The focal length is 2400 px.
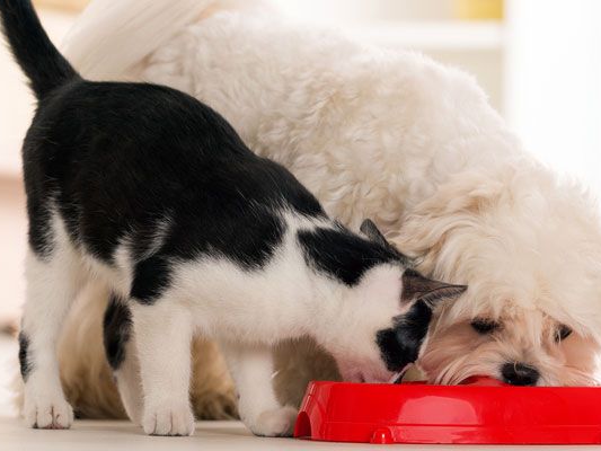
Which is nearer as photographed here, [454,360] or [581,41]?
[454,360]

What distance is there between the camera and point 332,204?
5087 millimetres

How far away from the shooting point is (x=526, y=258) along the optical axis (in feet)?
14.8

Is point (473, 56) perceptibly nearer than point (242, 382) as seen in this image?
No

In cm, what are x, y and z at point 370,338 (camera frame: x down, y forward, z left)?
(21, 435, -13)

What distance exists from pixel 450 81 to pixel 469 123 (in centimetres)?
22

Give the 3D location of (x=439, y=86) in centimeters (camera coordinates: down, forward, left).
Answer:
(-30, 520, -30)

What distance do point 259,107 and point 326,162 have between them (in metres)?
0.39

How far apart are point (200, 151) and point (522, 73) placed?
8.48 m

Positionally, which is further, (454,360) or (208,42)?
(208,42)

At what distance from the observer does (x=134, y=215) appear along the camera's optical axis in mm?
4464

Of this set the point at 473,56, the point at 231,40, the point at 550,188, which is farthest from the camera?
the point at 473,56

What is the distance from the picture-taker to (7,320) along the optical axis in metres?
13.5

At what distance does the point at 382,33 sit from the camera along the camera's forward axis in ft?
42.2

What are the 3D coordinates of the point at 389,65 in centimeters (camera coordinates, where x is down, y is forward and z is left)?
(-35, 532, -20)

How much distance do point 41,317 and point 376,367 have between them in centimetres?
76

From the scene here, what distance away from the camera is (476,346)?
4.70 metres

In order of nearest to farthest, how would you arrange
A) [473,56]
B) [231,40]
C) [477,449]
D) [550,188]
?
[477,449], [550,188], [231,40], [473,56]

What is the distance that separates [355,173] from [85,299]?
118cm

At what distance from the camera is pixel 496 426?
4218 mm

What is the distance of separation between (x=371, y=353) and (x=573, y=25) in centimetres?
900

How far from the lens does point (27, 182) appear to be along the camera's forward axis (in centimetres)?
496

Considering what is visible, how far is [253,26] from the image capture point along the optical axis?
5.79 m
